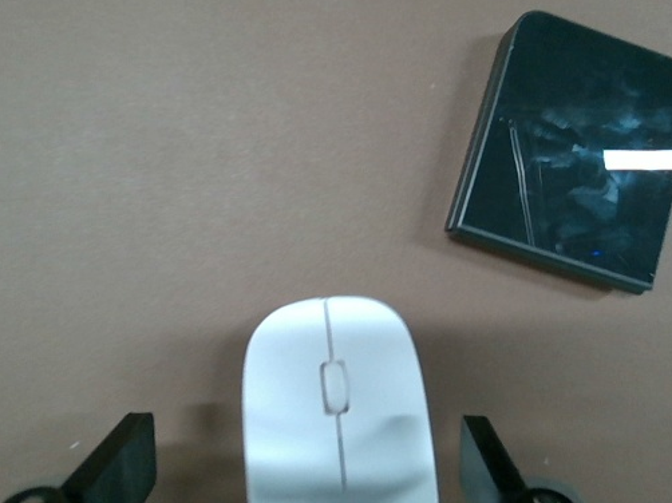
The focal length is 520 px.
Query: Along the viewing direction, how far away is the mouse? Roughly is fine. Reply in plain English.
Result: The depth of the mouse is 6 in.
